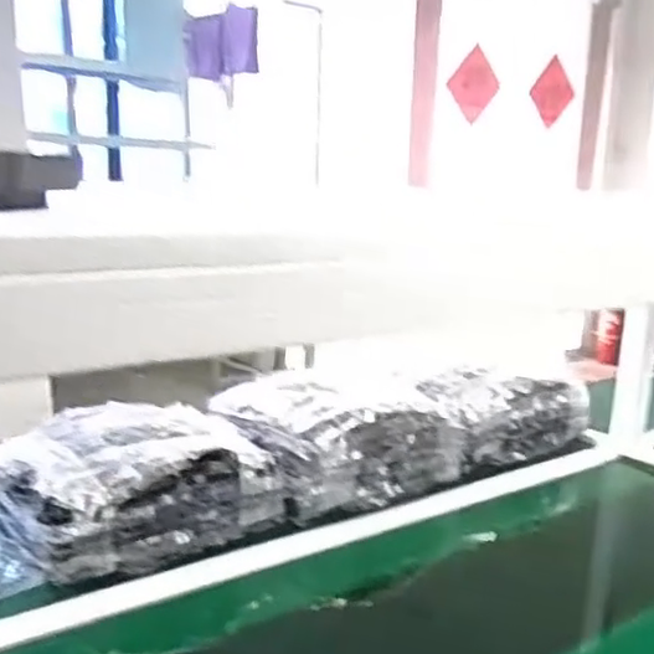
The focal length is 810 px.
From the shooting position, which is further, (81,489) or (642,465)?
(642,465)

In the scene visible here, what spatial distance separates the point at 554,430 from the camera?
1.240 metres

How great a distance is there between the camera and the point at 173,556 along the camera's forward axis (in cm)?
91.7

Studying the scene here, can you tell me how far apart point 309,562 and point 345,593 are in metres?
0.084

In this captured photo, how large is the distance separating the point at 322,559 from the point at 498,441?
32.9 centimetres

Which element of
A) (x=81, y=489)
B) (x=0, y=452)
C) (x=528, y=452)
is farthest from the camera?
(x=528, y=452)

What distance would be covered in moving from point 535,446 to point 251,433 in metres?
0.450

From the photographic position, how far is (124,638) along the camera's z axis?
90.8 cm

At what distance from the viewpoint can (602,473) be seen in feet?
4.281

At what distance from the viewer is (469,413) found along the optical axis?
3.823 feet

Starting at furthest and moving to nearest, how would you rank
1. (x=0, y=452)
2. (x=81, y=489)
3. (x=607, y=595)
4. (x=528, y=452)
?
1. (x=607, y=595)
2. (x=528, y=452)
3. (x=0, y=452)
4. (x=81, y=489)

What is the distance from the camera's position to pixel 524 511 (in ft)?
4.088

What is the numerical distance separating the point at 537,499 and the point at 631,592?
0.257 metres

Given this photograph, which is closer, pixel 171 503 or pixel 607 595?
pixel 171 503

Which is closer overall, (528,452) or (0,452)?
(0,452)

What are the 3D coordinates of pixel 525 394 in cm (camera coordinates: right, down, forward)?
(30.5, 10.5, 121.8)

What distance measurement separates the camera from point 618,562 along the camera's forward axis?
1318mm

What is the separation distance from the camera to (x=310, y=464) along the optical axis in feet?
3.220

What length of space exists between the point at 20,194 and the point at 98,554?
56.6 centimetres

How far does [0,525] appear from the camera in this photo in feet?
3.074

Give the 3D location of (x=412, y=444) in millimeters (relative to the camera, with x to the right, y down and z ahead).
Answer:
(117, 162, 1082)

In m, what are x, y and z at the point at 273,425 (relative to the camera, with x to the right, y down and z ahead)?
(-0.066, 0.127, 1.027)

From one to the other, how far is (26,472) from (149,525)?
0.453 feet
